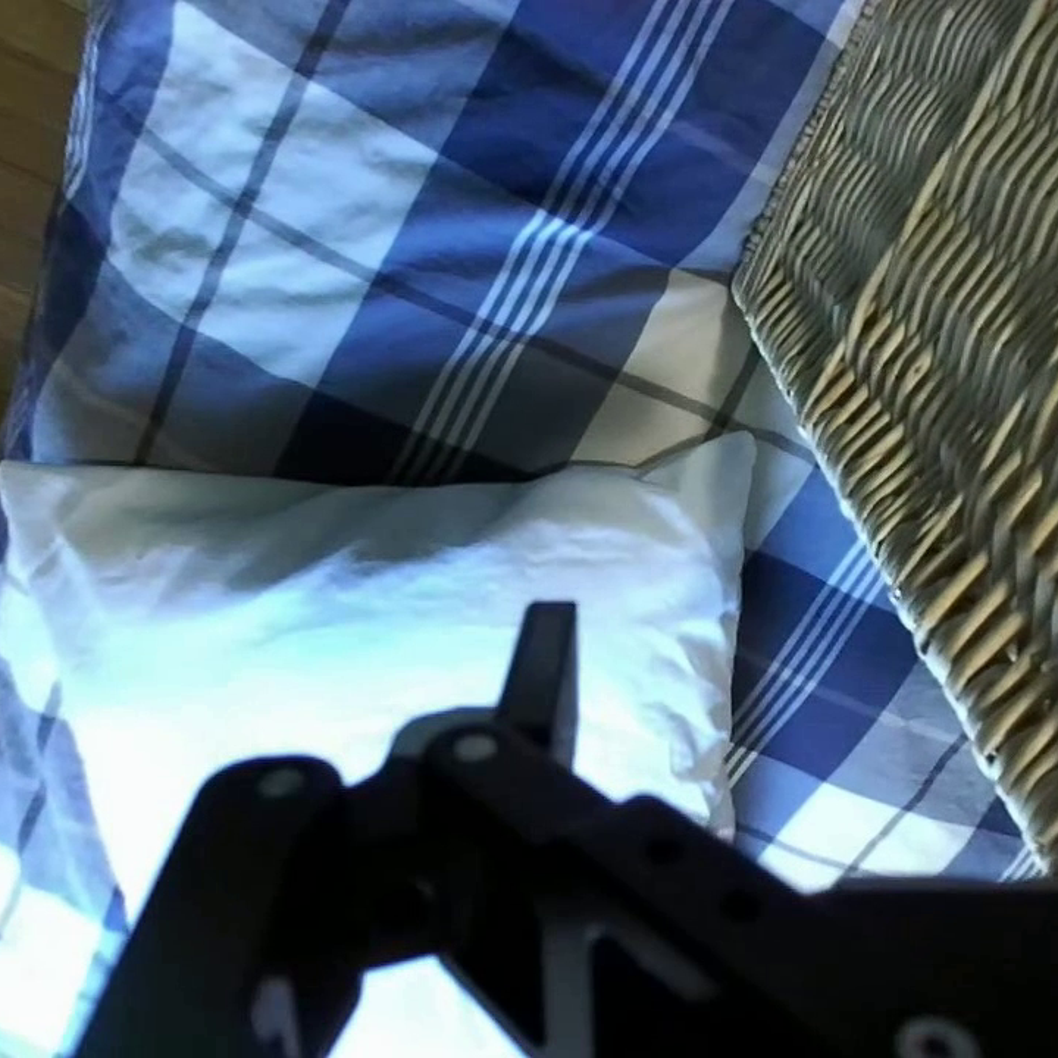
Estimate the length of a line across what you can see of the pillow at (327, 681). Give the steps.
True size ≈ 47.7 cm
Edge pixels: (24, 693), (729, 666)
Size in pixels = sqrt((729 - 24)^2 + (693 - 666)^2) = 706 px
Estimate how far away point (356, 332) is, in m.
0.62
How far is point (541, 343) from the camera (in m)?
0.64
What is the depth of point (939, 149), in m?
0.46
